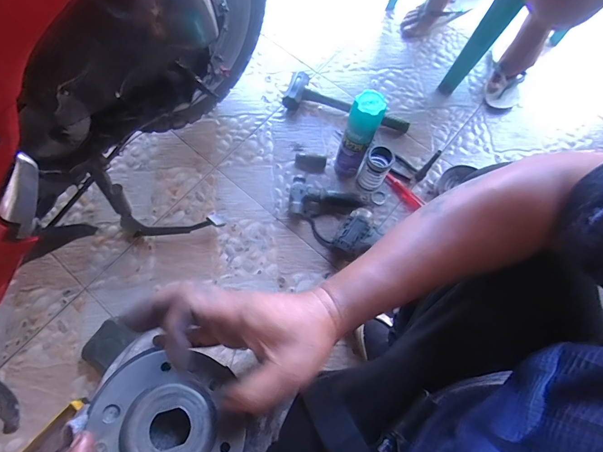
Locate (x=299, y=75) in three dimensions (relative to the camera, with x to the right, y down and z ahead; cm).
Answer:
(-0.6, -40.1, 92.6)

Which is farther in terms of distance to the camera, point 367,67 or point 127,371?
point 367,67

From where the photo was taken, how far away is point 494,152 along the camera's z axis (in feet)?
3.129

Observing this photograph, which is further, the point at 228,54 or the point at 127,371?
the point at 228,54

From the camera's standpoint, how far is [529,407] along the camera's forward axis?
0.277 meters

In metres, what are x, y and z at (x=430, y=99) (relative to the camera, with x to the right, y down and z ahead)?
(0.364, -0.361, 1.006)

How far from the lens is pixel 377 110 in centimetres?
65.9

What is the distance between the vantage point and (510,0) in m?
0.686

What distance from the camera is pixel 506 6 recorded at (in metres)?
0.705

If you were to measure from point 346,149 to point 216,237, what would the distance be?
0.359 metres

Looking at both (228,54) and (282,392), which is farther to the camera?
(228,54)

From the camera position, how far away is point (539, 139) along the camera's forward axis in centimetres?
96.6

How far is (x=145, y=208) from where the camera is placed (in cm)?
81.6

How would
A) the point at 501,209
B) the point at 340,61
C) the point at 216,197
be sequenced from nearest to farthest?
the point at 501,209, the point at 216,197, the point at 340,61

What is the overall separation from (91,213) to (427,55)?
1.039 metres

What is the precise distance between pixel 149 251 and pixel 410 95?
2.685 ft

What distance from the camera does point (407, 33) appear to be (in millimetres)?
1089

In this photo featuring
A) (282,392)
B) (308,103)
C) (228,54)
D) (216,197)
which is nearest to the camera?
(282,392)

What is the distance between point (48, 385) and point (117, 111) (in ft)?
1.836

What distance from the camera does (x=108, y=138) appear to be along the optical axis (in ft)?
1.959

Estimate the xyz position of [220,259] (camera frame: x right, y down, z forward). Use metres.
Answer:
(-0.187, 0.075, 0.789)

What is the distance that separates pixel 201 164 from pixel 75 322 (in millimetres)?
451

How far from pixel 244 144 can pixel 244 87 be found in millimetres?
184
